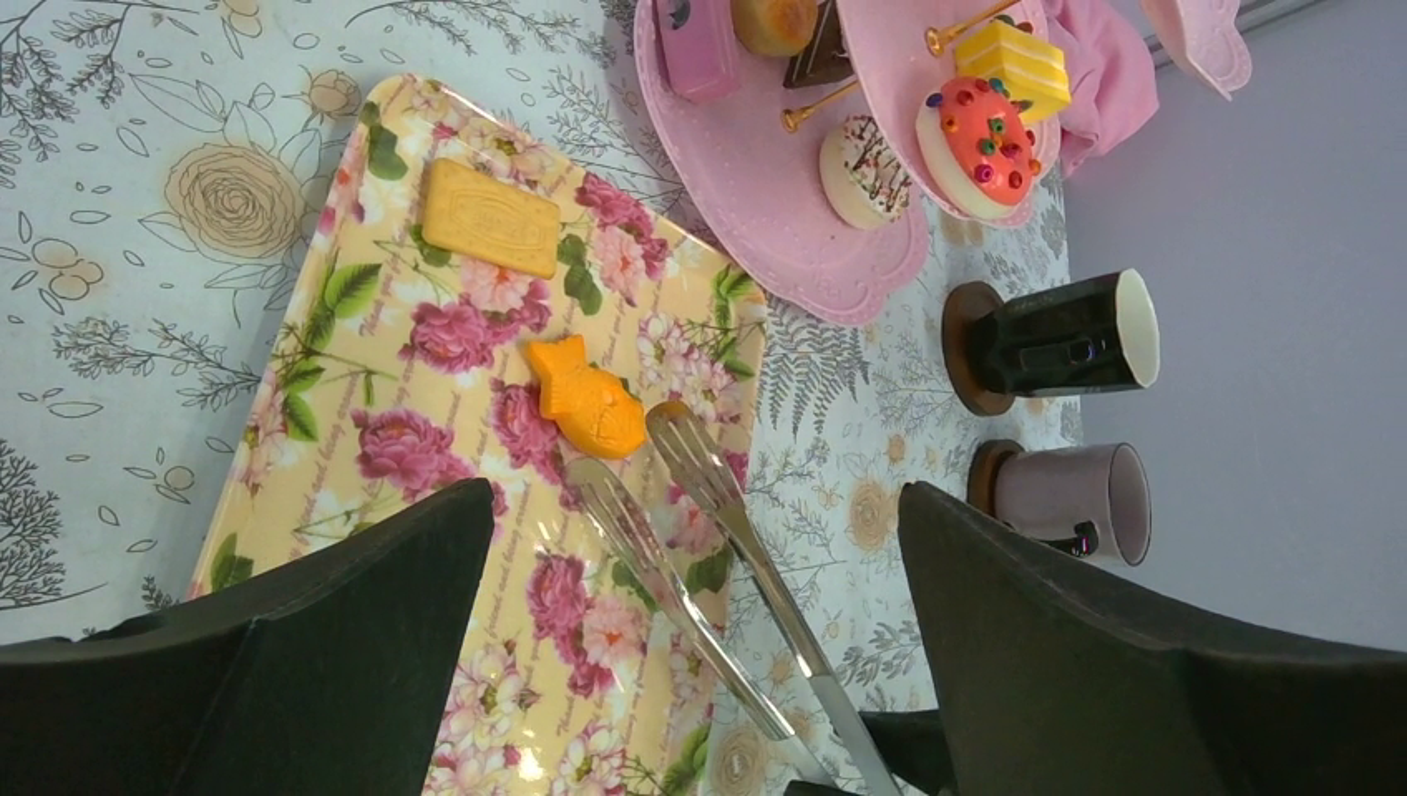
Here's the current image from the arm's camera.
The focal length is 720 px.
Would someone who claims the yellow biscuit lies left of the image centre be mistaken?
No

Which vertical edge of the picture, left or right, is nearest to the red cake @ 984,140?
Right

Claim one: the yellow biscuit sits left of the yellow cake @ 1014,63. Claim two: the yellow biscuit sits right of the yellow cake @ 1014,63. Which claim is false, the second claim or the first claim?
The second claim

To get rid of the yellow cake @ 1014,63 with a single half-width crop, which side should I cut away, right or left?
Right

